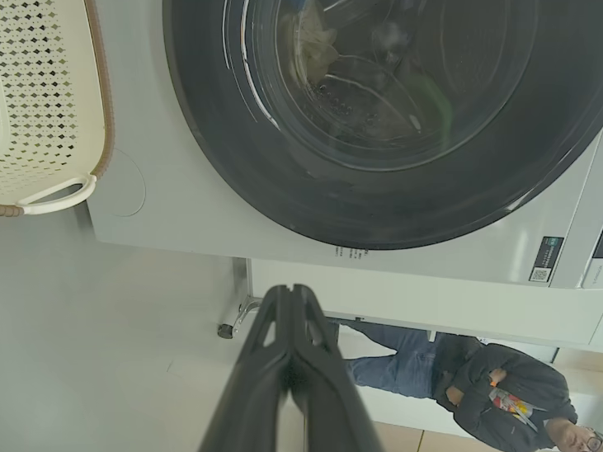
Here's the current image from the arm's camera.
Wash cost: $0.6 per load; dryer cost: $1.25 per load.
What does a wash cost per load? $0.6 per load
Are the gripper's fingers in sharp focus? No, they're blurry
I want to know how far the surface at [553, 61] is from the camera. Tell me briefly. Approximately 17.1 inches.
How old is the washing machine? The photo can't show how old the washing machine is.
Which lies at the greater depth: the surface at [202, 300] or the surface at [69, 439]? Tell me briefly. Looks like the surface at [202, 300].
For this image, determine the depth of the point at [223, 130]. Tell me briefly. Maybe 19.4 inches.
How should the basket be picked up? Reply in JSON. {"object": "basket", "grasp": "handle", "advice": "grip firmly and lift gently, keeping it level"}
